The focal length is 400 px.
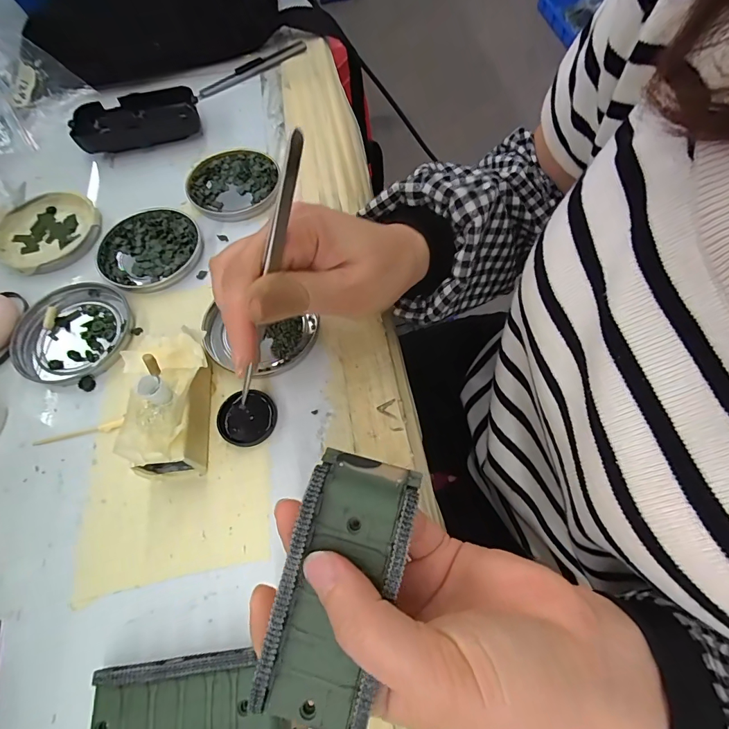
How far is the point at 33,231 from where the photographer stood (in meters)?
0.334

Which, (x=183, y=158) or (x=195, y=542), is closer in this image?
(x=195, y=542)

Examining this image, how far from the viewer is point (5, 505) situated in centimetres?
23.6

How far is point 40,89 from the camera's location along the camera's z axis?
409 millimetres

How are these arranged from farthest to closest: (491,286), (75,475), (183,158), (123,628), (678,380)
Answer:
(183,158) → (491,286) → (75,475) → (123,628) → (678,380)

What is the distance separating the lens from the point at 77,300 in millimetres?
300

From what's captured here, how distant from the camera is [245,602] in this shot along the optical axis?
8.30 inches

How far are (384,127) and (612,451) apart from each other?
1734 mm

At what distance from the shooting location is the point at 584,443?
0.185 meters

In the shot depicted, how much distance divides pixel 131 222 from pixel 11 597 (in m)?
0.265

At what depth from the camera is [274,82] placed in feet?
1.378

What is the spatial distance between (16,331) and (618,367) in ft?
1.225

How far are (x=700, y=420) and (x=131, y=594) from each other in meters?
0.277

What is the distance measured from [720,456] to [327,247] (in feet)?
0.583

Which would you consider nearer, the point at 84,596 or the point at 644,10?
the point at 644,10

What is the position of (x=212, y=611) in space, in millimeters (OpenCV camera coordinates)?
(-80, 130, 209)

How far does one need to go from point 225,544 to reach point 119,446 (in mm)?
78

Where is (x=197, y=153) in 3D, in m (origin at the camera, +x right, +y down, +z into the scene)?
(-0.156, -0.197, 0.372)

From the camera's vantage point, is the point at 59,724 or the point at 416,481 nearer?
the point at 416,481

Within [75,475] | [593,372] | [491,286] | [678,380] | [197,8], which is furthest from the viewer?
[197,8]

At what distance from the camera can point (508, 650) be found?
5.09 inches

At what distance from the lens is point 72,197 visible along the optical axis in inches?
13.33

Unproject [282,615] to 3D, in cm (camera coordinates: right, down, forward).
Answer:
(-3.0, 9.2, 14.7)
